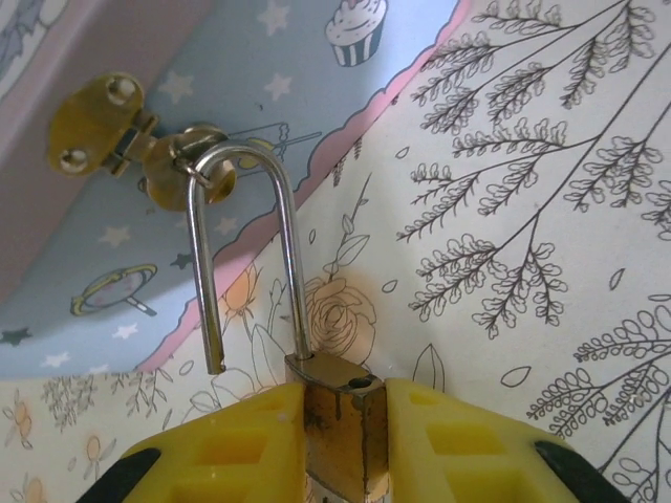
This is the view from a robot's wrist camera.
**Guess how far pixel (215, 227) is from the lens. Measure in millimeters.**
110 mm

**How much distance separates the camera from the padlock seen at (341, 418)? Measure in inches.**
3.4 in

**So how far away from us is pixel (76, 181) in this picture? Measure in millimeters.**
72 mm

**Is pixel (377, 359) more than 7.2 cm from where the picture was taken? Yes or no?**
yes

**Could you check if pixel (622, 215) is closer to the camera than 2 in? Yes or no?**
no

